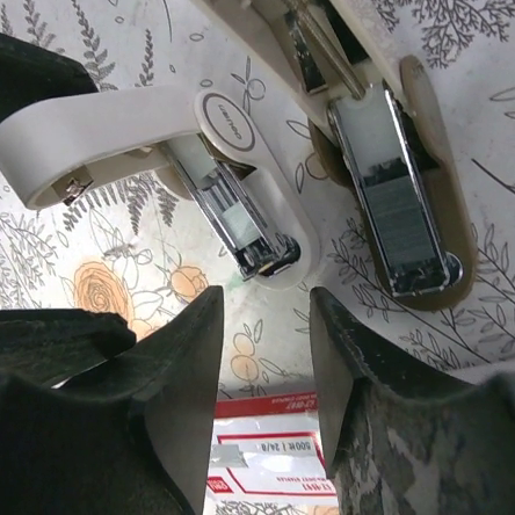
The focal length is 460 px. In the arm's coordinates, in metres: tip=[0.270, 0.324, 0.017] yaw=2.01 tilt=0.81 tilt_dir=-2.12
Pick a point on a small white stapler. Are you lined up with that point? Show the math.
Small white stapler: pixel (203, 146)
Spot straight below the gripper: (276, 292)
Gap right in the image: about -0.013 m
Gap up in the image: about 0.048 m
Image right, in the arm's axes = (cos(yaw), sin(yaw)) = (cos(2.01), sin(2.01)) = (-0.425, 0.905)
Image up, in the arm's axes = (-sin(yaw), cos(yaw)) = (-0.905, -0.425)
Move = gap right * image right + gap up * image up = -0.013 * (-0.425, 0.905) + 0.048 * (-0.905, -0.425) = (-0.038, -0.032) m
New position = tip + move = (0.270, 0.324) + (-0.038, -0.032) = (0.232, 0.292) m
Length of the move = sqrt((-0.038)^2 + (-0.032)^2) = 0.050 m
Lined up (within 0.02 m)? 0.050 >= 0.02, so no
